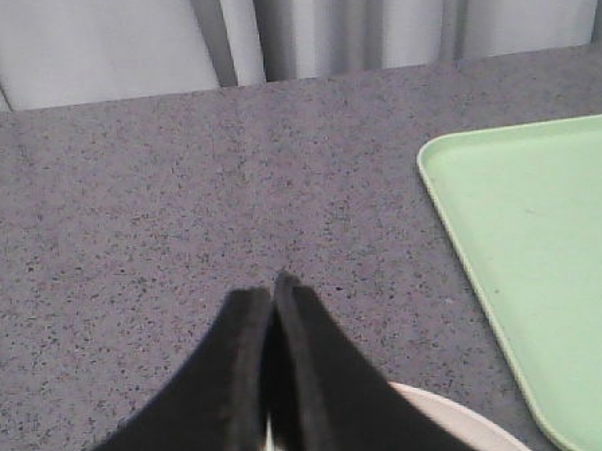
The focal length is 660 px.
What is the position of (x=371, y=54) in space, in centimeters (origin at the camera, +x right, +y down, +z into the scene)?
(6.8, -16.6, 63.1)

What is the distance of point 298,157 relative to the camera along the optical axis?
0.51m

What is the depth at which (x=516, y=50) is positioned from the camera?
24.84 inches

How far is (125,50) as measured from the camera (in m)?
0.57

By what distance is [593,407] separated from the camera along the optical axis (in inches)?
13.02

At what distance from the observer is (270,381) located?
0.381ft

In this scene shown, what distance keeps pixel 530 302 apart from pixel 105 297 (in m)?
0.25

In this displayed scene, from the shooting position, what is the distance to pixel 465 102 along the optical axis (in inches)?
21.85

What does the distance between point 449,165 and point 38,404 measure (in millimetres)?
312

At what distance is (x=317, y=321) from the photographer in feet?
0.35

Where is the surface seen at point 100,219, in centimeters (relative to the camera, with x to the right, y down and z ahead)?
(-14.4, -0.4, 46.8)

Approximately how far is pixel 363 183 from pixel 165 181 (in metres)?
0.15

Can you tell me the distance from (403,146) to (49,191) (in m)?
0.28

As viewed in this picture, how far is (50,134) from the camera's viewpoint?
55.9 centimetres

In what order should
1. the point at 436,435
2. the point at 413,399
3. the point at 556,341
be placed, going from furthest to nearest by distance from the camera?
the point at 556,341
the point at 413,399
the point at 436,435

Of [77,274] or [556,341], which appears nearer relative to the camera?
[556,341]

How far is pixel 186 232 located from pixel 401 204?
15.0cm

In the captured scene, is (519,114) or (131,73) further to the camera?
(131,73)

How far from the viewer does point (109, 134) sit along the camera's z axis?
0.55m

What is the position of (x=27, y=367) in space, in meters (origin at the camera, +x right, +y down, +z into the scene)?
(-0.154, 0.079, 0.372)

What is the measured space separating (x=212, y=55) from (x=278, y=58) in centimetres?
6.3

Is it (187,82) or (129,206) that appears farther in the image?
(187,82)

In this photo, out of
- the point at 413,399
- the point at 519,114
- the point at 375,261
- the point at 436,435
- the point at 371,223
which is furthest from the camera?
the point at 519,114
